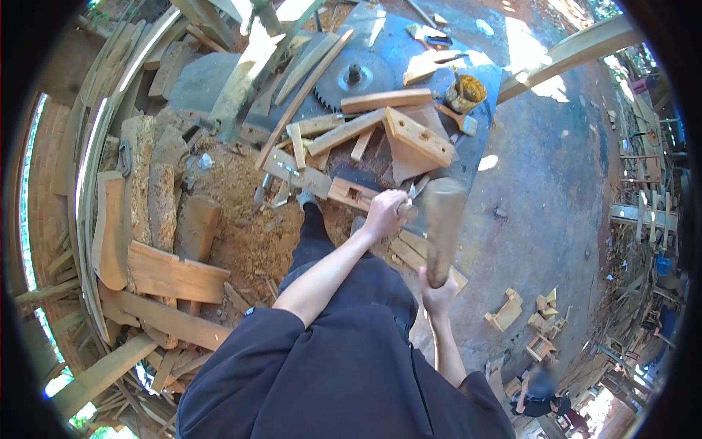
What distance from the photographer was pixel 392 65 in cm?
64.5

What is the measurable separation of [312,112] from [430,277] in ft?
2.061

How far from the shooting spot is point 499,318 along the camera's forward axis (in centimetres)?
135.8

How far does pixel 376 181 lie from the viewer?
2.333ft

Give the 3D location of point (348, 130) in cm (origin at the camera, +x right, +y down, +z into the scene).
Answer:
(-1.0, -29.6, 64.9)

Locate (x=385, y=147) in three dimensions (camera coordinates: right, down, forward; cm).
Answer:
(10.9, -25.6, 69.1)

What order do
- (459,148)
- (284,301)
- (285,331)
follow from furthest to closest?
(459,148), (284,301), (285,331)

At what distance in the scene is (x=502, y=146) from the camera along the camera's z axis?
134.2 cm

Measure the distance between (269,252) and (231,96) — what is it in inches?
45.39

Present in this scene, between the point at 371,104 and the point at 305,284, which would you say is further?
the point at 371,104

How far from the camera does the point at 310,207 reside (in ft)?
4.319

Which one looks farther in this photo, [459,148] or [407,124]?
[459,148]

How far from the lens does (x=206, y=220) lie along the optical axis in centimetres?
127.5

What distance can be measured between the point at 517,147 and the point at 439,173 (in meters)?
1.289

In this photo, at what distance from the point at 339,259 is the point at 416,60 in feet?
2.403

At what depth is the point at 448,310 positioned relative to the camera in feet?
1.459

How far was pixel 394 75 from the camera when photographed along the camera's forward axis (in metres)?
0.651

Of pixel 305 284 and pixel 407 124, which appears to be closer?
pixel 305 284

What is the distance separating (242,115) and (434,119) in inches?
22.25

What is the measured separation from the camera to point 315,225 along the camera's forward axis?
1052 millimetres

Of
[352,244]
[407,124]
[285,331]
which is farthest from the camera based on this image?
[407,124]

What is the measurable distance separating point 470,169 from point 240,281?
161.5 cm

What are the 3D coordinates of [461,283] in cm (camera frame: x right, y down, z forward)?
(77.7, 40.2, 142.7)
